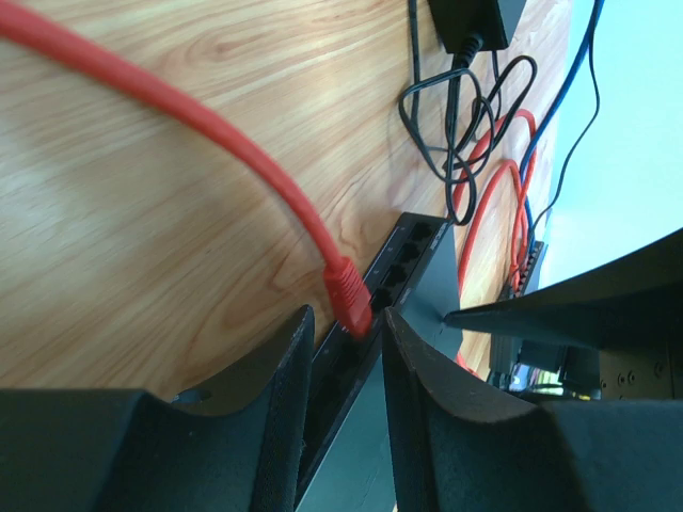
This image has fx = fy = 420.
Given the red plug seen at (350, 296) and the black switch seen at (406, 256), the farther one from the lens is the black switch.
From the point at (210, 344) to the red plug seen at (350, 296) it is 2 in.
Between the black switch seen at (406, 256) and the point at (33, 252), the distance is 6 in.
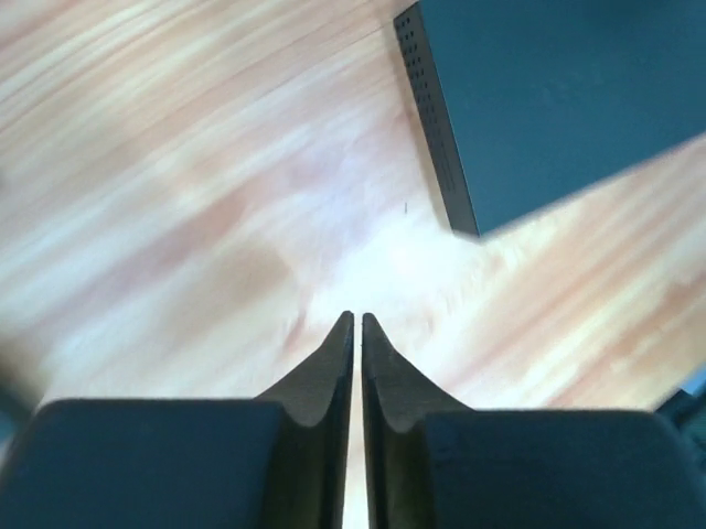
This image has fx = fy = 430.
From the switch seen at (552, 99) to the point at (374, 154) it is 3 in.
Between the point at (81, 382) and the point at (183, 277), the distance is 2 in.
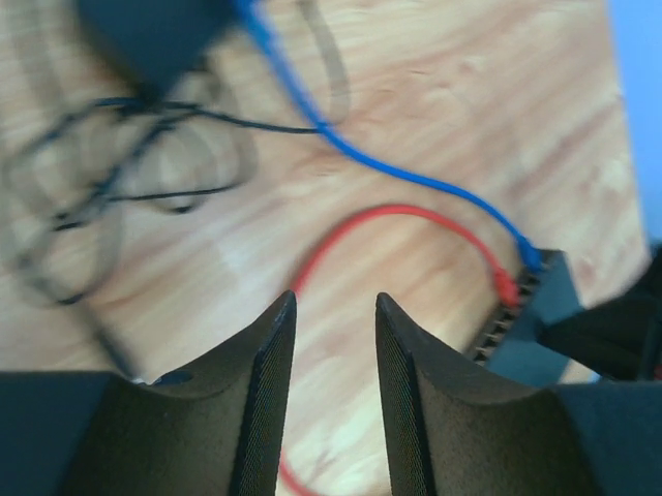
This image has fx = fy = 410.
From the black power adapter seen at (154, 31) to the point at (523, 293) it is 12 in.
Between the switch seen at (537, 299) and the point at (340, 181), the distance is 8 in.
